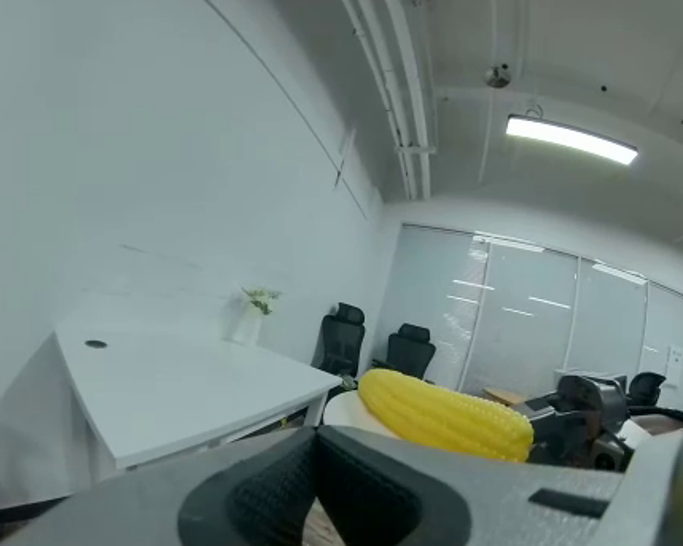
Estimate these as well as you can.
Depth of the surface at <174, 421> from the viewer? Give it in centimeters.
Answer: 32.6 centimeters.
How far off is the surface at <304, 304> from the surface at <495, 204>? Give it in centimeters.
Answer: 274.7 centimeters.
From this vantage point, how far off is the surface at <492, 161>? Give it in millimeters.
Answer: 3032 millimeters.
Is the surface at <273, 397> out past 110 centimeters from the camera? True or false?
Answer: False.
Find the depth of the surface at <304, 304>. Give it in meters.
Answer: 1.856 meters.
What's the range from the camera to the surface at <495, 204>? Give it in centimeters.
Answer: 289.2 centimeters.
